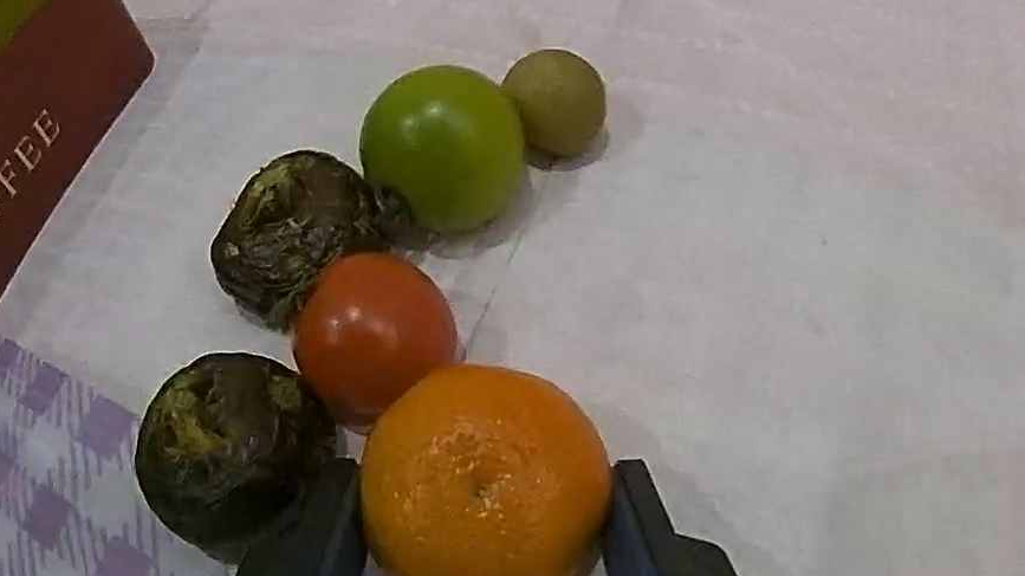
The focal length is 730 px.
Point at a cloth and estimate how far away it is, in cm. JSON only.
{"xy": [983, 286], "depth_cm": 13.4}
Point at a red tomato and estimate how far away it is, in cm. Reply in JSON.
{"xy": [378, 324], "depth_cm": 12.6}
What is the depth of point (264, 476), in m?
0.119
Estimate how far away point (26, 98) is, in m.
0.179
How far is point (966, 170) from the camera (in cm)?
15.1
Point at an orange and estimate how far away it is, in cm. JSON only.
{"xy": [484, 468], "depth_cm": 10.1}
